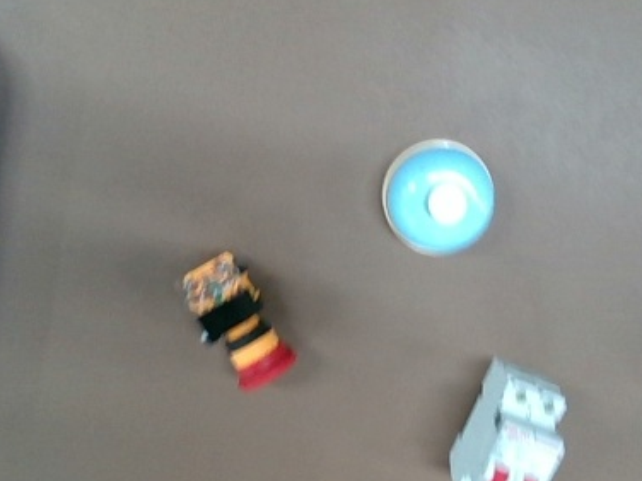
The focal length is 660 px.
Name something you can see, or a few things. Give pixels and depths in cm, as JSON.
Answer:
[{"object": "breaker", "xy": [507, 437], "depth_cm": 34.4}]

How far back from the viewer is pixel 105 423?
0.43 metres

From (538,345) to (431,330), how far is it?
6.8 cm

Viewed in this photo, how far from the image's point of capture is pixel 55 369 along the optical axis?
1.385 ft

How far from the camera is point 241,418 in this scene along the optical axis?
41.9 centimetres

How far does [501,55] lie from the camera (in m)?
0.37

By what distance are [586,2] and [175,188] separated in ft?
0.84

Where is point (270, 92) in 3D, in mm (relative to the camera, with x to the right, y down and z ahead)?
(-28, -83, 382)

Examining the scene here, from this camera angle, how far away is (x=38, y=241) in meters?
0.41

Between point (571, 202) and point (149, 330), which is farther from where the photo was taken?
point (149, 330)

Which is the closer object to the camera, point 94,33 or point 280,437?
point 94,33

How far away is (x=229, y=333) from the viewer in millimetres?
379

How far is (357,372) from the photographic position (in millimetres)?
408

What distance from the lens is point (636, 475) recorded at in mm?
407

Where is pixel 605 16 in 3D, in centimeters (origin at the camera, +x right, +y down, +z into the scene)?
(15.8, -12.5, 36.1)

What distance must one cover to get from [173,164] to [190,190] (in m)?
0.02

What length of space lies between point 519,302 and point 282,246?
14.8cm
